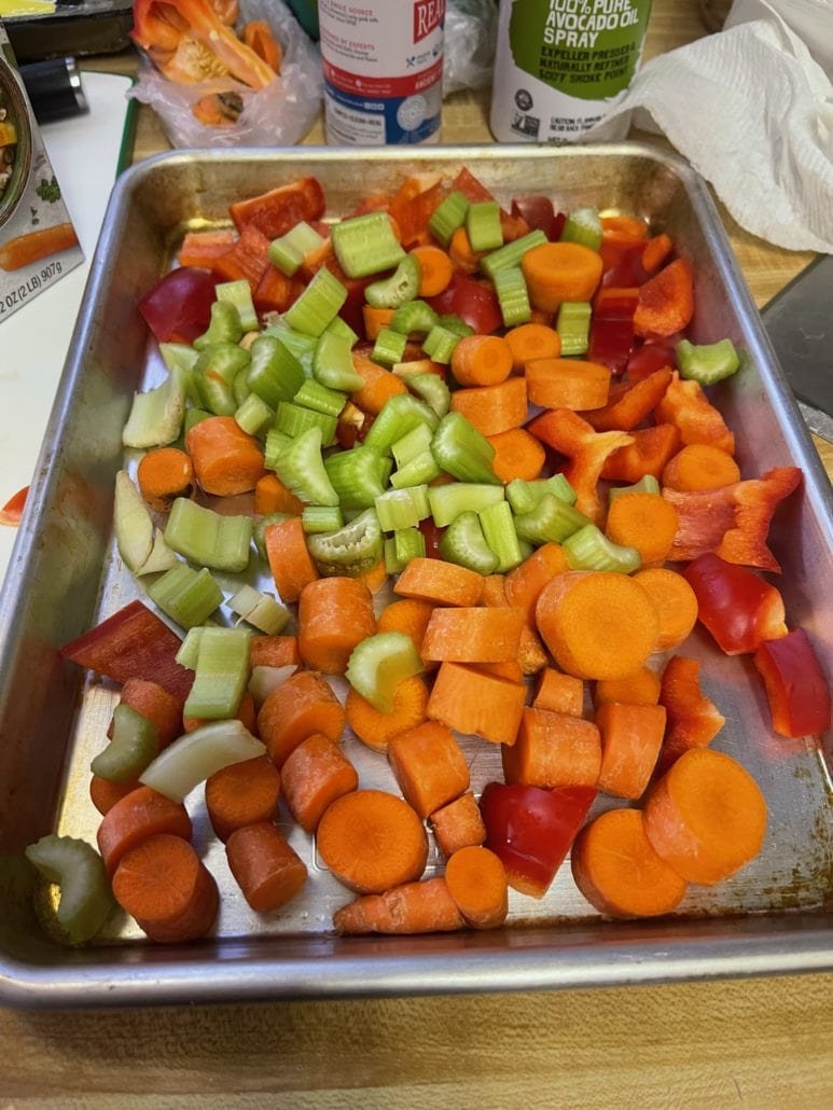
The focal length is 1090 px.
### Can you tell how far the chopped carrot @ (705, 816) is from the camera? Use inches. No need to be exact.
Its depth is about 13 in.

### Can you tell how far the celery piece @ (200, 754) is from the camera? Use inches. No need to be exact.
Its depth is about 13 in.

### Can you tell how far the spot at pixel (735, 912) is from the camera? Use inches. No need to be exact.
Its depth is about 13 in.

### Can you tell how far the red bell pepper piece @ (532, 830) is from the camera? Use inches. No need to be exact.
Its depth is about 13 in.

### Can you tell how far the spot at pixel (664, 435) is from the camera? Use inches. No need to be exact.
Its depth is about 16 in.

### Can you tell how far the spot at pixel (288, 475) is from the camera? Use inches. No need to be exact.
Its depth is about 15 in.

